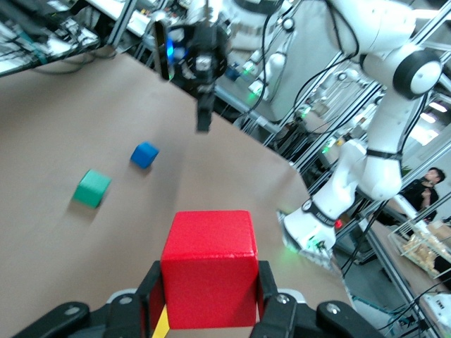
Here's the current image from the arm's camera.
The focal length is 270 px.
Measured from the camera, the red block @ x=209, y=277 is 13.7 centimeters away.
From the image, the width of the blue cube @ x=144, y=154 is estimated at 5.7 centimeters.
